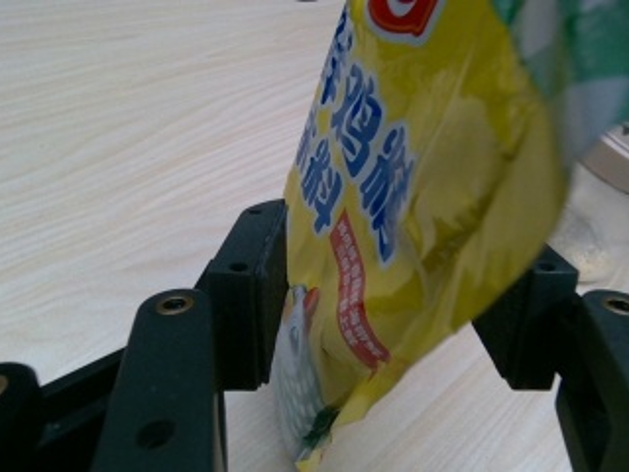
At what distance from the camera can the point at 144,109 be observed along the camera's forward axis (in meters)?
0.32

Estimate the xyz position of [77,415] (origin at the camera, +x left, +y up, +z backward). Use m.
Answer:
(0.036, -0.028, -0.068)

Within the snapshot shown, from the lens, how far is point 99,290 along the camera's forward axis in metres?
0.23

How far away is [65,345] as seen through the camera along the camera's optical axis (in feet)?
0.67

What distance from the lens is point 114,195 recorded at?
26.7 centimetres

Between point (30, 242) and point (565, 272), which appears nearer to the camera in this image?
point (565, 272)

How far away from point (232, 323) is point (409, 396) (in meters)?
0.15

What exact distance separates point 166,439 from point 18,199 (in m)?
0.26

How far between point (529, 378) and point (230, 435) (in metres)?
0.14

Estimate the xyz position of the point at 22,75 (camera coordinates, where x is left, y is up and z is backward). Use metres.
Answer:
(0.215, 0.119, -0.329)

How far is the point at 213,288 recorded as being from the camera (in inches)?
3.15

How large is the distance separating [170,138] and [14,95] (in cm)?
11.5

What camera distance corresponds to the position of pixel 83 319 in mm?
214

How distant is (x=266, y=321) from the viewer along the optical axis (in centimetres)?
8.4

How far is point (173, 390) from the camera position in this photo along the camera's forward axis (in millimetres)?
57

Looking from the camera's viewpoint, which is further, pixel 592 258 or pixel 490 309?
pixel 592 258

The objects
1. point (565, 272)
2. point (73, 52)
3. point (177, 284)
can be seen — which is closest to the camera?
point (565, 272)

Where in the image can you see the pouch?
[419,197]
